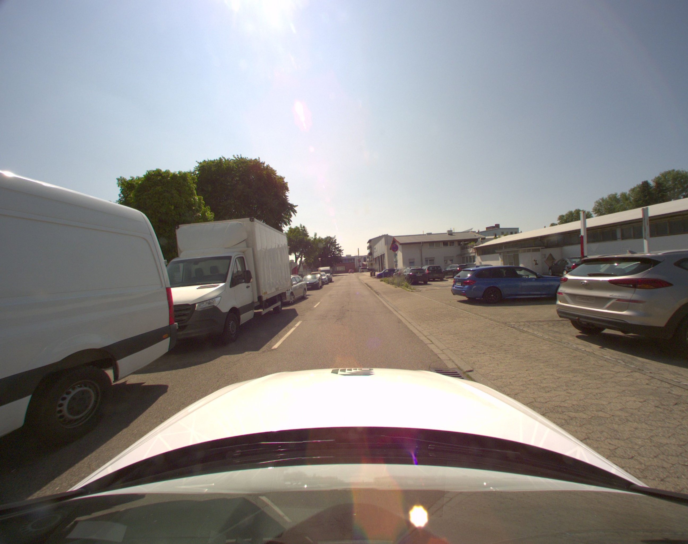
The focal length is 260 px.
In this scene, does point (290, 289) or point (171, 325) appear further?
point (290, 289)

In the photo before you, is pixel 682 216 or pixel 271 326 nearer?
pixel 271 326

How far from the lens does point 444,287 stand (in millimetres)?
17306

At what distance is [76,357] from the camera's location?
256cm

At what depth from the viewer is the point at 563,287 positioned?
516 cm

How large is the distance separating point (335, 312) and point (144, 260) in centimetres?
671

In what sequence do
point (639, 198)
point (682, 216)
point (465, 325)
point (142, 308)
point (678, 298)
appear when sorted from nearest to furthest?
1. point (142, 308)
2. point (678, 298)
3. point (465, 325)
4. point (682, 216)
5. point (639, 198)

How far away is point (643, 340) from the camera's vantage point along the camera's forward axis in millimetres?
4852

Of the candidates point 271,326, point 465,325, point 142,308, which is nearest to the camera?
point 142,308

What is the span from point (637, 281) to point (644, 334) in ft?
2.62

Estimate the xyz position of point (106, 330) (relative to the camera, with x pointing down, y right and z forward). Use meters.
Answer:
(0.67, -2.76, 2.93)

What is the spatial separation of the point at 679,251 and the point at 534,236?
24415 millimetres

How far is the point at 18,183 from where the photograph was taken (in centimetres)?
243

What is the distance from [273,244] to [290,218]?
17609 mm

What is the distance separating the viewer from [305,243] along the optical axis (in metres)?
43.5

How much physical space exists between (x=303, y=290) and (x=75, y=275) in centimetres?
1285

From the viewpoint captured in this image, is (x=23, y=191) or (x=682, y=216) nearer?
(x=23, y=191)

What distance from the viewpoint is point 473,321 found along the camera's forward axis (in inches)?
272

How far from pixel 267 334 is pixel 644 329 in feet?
24.1

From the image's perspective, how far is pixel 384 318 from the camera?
26.7 feet

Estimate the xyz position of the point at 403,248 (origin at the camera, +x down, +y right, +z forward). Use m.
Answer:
(-3.62, 9.02, 42.35)

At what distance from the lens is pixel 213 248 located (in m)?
6.63

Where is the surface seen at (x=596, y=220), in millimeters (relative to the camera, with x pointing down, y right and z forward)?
(-4022, 19974, 20784)
